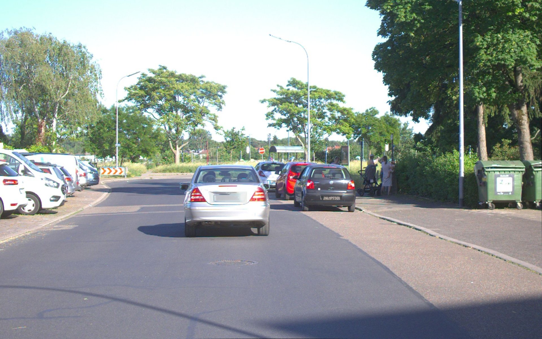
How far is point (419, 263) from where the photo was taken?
47.5 ft

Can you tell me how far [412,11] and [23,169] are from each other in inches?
519

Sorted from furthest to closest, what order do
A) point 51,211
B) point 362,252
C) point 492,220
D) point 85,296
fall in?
point 51,211 > point 492,220 > point 362,252 > point 85,296

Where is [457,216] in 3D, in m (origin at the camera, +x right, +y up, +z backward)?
(5.12, -1.37, -26.32)

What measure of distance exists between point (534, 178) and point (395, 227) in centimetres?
767

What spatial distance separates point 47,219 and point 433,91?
53.4 ft

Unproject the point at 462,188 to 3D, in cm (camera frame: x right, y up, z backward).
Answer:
(617, -71, -3087)

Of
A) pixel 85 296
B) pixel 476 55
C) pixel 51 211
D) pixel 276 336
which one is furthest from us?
pixel 476 55

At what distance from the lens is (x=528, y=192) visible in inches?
1109

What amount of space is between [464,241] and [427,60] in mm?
16723

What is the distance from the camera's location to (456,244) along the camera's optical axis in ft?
61.0

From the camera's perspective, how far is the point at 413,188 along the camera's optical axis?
39.0 meters

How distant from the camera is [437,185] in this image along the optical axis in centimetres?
3485

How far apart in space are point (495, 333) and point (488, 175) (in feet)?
67.9

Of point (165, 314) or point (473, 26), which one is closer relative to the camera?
point (165, 314)

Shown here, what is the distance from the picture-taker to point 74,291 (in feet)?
37.1

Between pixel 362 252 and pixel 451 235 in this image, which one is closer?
pixel 362 252

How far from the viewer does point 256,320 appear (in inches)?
362

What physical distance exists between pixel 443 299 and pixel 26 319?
176 inches

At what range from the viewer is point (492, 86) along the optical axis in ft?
107

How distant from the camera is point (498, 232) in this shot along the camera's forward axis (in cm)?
2094

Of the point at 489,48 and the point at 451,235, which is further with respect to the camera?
the point at 489,48

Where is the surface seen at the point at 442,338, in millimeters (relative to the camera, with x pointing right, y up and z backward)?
(1517, -1492, -8460)
